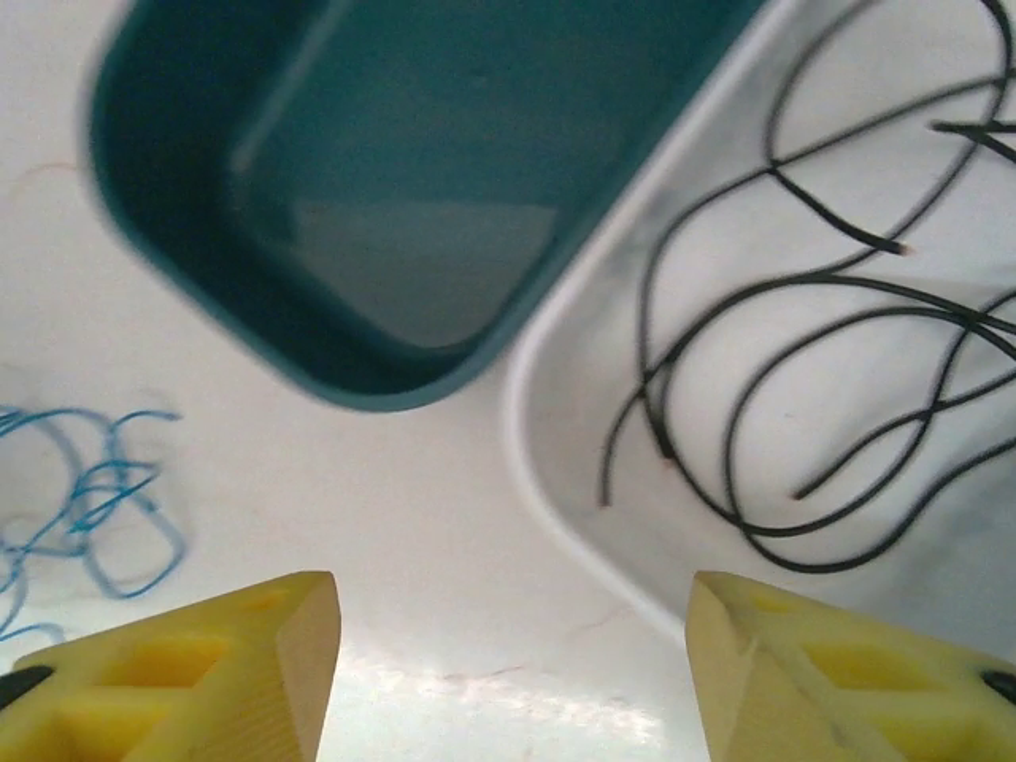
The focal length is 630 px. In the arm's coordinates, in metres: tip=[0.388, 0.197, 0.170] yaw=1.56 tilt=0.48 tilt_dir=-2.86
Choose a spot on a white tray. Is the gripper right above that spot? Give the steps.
White tray: at (946, 580)
Spot straight below the gripper: (559, 491)
Gap right in the image ~ 0.130 m
Gap up in the image ~ -0.037 m
Image right, in the arm's axes = (cos(yaw), sin(yaw)) = (cos(1.56), sin(1.56)) = (0.011, 1.000)
Image up, in the arm's axes = (-sin(yaw), cos(yaw)) = (-1.000, 0.011)
Move = gap right * image right + gap up * image up = 0.130 * (0.011, 1.000) + (-0.037) * (-1.000, 0.011) = (0.038, 0.130) m
Goal = tip + move = (0.388, 0.197) + (0.038, 0.130) = (0.426, 0.327) m
Distance to move = sqrt(0.038**2 + 0.130**2) = 0.135 m
Lined up (within 0.02 m)? 0.135 >= 0.02, so no
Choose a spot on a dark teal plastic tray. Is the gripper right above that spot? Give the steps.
Dark teal plastic tray: at (369, 178)
Spot straight below the gripper: (559, 491)
Gap right in the image ~ -0.081 m
Gap up in the image ~ 0.113 m
Image right, in the arm's axes = (cos(yaw), sin(yaw)) = (cos(1.56), sin(1.56)) = (0.011, 1.000)
Image up, in the arm's axes = (-sin(yaw), cos(yaw)) = (-1.000, 0.011)
Move = gap right * image right + gap up * image up = -0.081 * (0.011, 1.000) + 0.113 * (-1.000, 0.011) = (-0.114, -0.080) m
Goal = tip + move = (0.388, 0.197) + (-0.114, -0.080) = (0.274, 0.117) m
Distance to move = sqrt((-0.114)**2 + (-0.080)**2) = 0.139 m
Lined up (within 0.02 m)? 0.139 >= 0.02, so no
